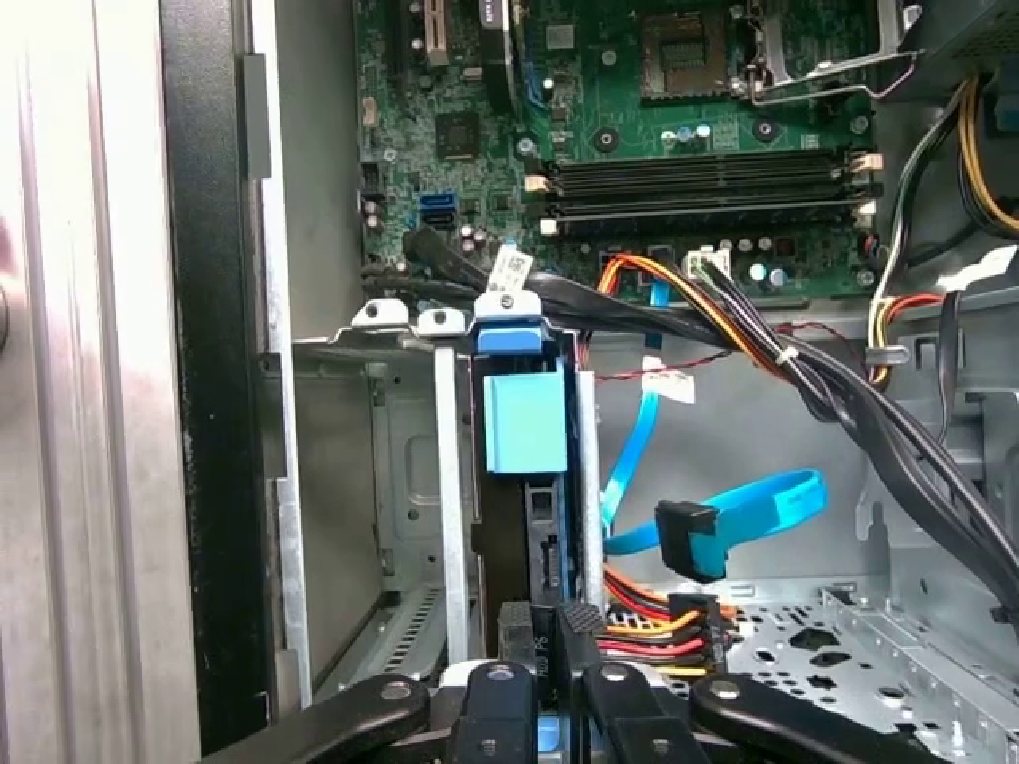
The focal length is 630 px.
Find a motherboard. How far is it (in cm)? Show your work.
Location: (578, 131)
Edge pixels: (362, 149), (873, 149)
Span in pixels = 873 - 362 = 511 px
Real span ~ 24.0 cm
Distance from the camera = focal length * real span / span in pixels = 630 * 24.0 / 511 = 29.6 cm
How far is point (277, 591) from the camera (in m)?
0.160
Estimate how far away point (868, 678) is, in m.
0.232
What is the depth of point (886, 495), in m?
0.256
